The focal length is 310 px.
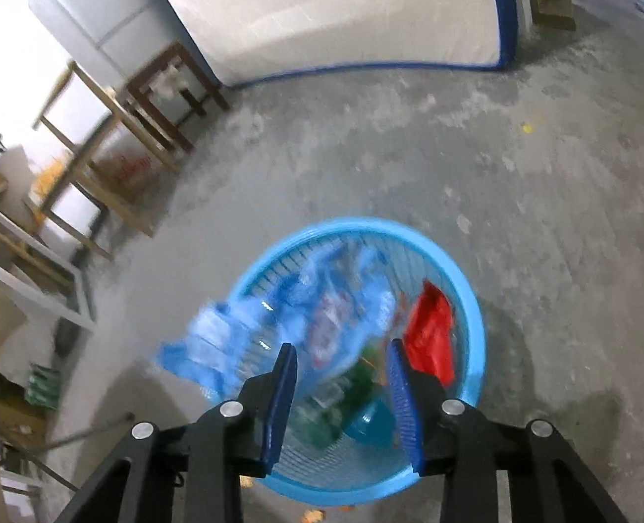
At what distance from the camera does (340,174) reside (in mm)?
636

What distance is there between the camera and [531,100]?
505 millimetres

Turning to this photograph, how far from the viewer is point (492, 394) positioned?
0.309 m

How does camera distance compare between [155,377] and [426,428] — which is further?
[155,377]

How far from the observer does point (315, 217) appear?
1.977ft

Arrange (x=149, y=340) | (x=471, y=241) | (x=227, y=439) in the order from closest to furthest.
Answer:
(x=227, y=439) < (x=471, y=241) < (x=149, y=340)

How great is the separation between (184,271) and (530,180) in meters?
0.797

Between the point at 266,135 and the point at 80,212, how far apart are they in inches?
48.77

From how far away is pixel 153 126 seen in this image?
1.100 metres

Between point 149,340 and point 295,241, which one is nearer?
point 295,241

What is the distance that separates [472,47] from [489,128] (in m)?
0.340

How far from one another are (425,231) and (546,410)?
327mm

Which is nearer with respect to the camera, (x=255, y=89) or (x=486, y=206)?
(x=486, y=206)

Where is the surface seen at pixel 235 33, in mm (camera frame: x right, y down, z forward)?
(-388, -994, 1015)

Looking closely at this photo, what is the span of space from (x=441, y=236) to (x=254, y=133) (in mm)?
751

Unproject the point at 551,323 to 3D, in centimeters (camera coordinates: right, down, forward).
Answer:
(30.0, 7.8, 31.1)

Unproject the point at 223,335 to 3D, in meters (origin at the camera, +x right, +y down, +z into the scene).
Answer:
(-0.093, 0.068, 0.271)

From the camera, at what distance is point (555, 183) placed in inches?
15.61

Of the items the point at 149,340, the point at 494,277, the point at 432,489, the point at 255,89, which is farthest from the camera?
the point at 255,89

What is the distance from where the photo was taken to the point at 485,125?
52.7 centimetres

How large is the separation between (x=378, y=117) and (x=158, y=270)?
0.735m

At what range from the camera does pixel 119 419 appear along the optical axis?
0.606 meters

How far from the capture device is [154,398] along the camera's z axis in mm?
578
